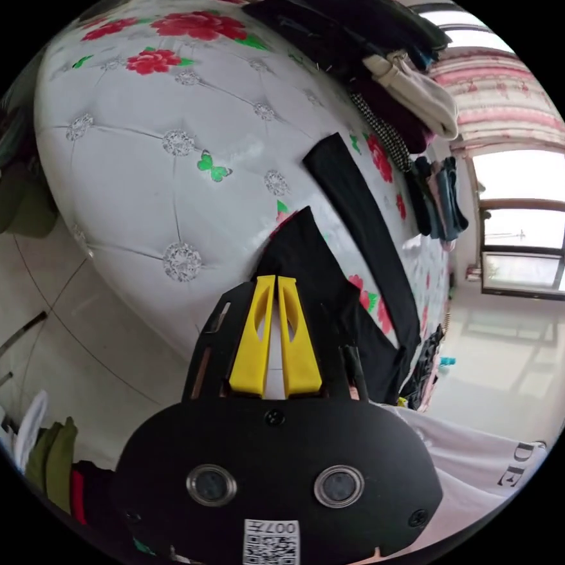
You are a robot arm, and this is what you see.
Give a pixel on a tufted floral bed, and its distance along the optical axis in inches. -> x=136, y=156, 4.8 in
